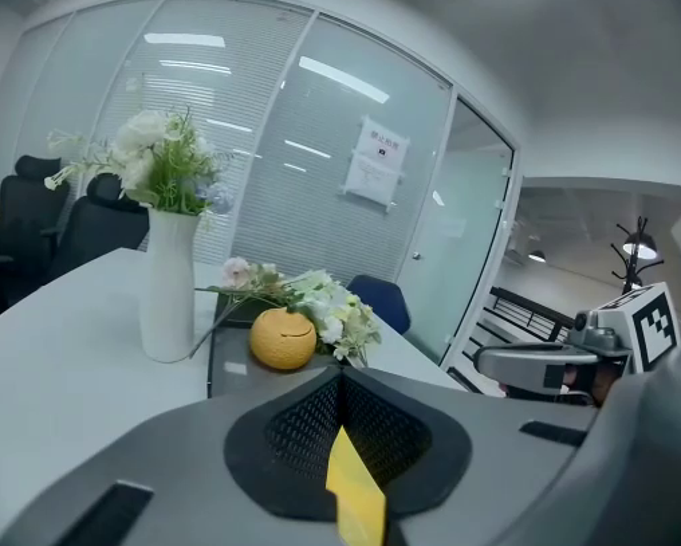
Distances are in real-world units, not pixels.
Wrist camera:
The estimated distance from point (184,103) to point (347,126) is 952 mm.
From point (219,204) to point (355,238) it is 1049 mm.
Ranking point (219,204) and point (404,99) by depth, the farther comes out as point (404,99).
